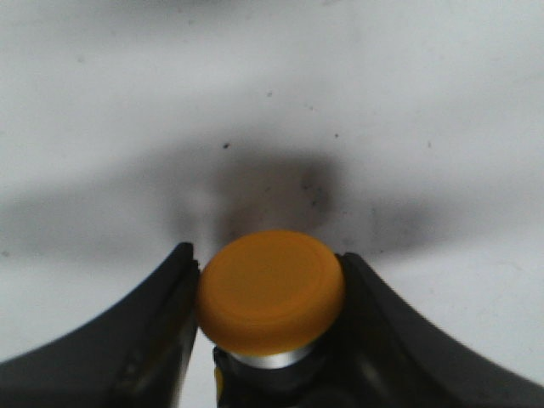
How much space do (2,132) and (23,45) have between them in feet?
0.074

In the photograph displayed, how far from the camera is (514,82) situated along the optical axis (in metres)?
0.121

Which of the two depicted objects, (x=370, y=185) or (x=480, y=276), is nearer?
(x=370, y=185)

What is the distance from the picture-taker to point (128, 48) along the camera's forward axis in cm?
10.0

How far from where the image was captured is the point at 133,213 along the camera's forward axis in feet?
0.391

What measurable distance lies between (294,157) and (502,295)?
4.02 inches

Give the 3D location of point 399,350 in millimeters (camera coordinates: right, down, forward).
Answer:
(23, 30, 76)

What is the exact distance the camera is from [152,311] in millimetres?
83

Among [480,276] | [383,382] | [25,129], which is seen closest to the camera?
[383,382]

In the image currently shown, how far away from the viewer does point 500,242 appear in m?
0.147

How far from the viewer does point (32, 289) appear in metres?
0.125

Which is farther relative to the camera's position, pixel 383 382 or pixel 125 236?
pixel 125 236

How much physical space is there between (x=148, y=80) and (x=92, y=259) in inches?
2.22

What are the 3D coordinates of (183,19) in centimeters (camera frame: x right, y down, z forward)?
(-2.1, -3.9, 9.9)

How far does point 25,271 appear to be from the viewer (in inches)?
4.78

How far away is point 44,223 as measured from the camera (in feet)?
0.381

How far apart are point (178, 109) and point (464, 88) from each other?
80mm

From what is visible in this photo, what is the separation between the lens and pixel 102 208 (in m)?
0.117

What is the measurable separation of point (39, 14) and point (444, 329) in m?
0.166

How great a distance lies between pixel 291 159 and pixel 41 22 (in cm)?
6.9

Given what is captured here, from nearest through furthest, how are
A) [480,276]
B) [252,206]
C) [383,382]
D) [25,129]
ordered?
[383,382]
[25,129]
[252,206]
[480,276]

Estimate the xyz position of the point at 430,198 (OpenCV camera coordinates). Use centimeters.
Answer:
(5.0, 0.4, 13.4)

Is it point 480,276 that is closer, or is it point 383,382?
point 383,382
